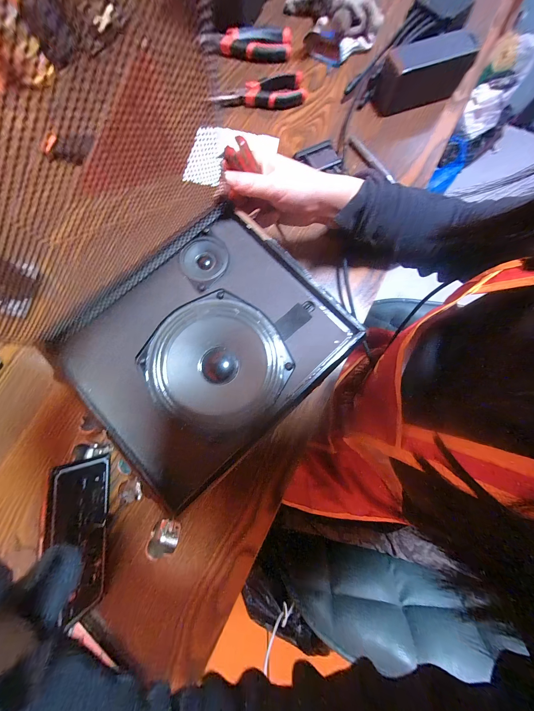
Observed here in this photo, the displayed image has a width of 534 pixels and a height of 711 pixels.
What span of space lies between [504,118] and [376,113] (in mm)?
1188

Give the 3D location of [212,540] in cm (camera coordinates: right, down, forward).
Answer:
(-6.4, 21.5, 27.1)

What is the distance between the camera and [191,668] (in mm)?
242

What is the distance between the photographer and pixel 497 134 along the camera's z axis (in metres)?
1.035

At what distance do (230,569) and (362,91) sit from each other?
691 mm

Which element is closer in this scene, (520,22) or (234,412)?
(234,412)

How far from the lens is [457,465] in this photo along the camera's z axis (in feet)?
0.542

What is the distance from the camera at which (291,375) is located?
8.70 inches

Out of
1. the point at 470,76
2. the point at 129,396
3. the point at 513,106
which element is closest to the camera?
the point at 129,396

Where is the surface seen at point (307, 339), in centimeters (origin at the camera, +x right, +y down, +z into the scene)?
(3.9, -1.7, 22.9)

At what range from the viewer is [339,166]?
34.9cm

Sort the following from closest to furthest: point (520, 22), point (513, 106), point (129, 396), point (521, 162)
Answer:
point (129, 396)
point (520, 22)
point (513, 106)
point (521, 162)

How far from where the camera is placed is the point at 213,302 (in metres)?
0.232

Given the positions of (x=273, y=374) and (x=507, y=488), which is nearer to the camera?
(x=507, y=488)

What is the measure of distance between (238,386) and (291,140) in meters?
0.411

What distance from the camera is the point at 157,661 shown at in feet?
0.785

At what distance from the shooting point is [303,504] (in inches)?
18.33

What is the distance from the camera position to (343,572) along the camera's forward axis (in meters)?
0.482

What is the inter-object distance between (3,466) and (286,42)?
761mm

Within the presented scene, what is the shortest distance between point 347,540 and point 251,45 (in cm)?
94.7

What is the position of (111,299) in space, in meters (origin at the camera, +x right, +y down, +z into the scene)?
(-0.152, -0.055, 0.227)

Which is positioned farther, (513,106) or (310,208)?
(513,106)

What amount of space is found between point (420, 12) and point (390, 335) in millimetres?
488
